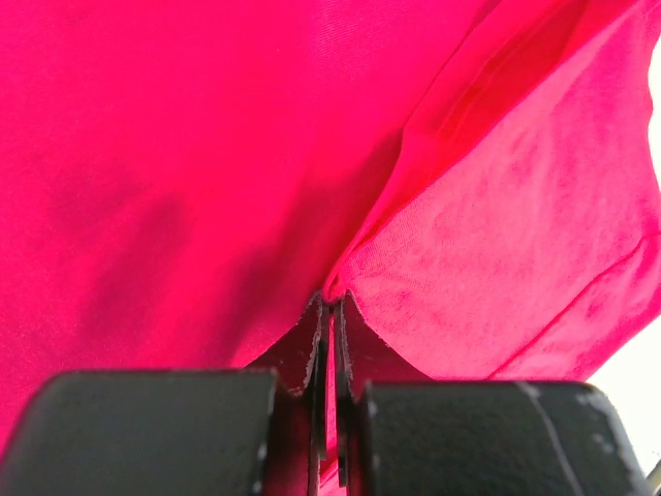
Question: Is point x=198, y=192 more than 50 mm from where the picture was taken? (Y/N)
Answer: Y

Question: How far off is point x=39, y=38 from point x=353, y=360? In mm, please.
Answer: 105

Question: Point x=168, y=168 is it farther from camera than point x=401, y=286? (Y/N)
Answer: N

